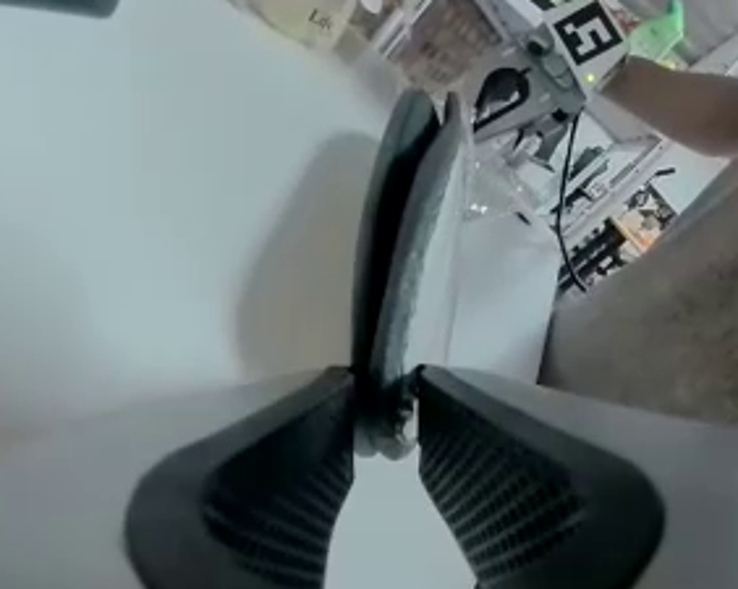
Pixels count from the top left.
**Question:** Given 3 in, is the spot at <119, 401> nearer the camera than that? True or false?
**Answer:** False

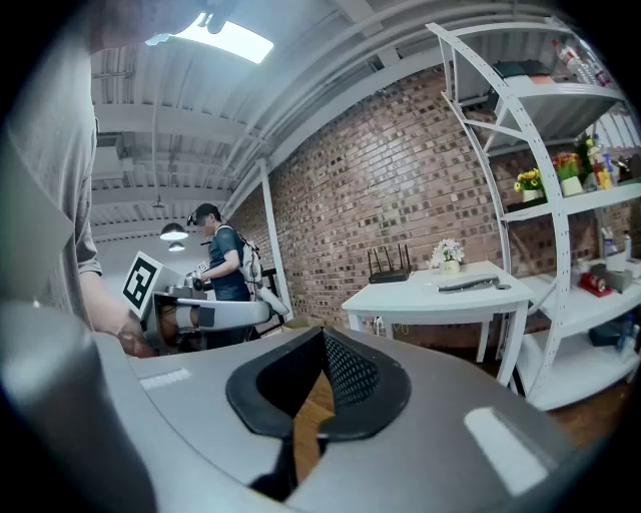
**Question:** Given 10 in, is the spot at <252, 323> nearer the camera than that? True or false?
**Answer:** True

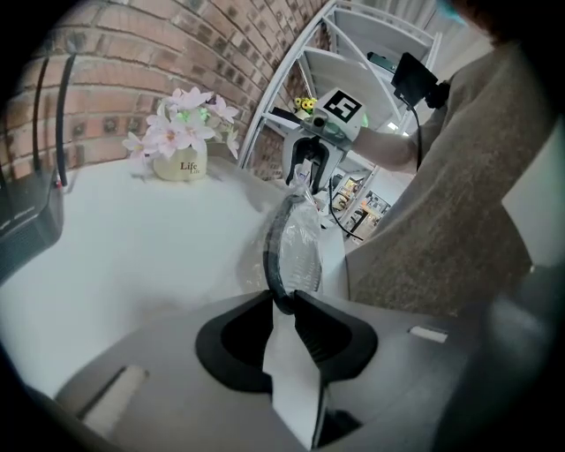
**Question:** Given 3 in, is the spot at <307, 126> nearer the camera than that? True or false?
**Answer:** False

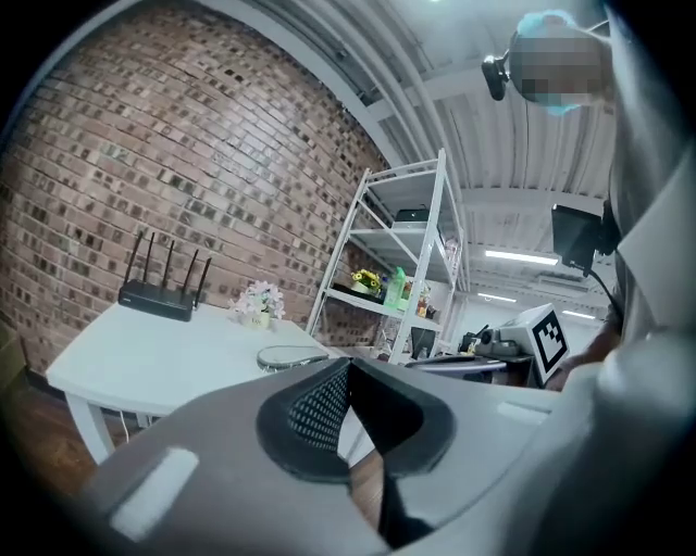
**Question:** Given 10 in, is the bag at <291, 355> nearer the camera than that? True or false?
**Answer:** False

